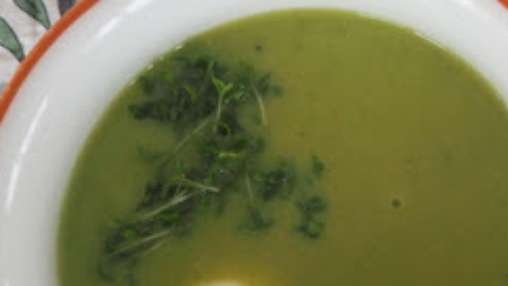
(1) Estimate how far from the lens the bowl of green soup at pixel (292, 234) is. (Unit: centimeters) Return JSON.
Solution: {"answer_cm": 33.9}
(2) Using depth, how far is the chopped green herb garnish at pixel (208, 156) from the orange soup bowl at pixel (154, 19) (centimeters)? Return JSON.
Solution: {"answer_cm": 3.3}
